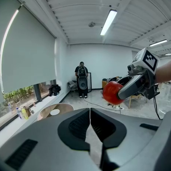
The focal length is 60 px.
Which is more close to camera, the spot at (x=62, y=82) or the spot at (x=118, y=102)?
The spot at (x=118, y=102).

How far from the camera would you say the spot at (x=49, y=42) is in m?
Approximately 1.51 m.

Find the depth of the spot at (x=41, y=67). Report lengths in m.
Approximately 1.36 m.

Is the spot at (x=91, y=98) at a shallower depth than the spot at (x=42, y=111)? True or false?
False.

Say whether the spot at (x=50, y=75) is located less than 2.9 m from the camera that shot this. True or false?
True.

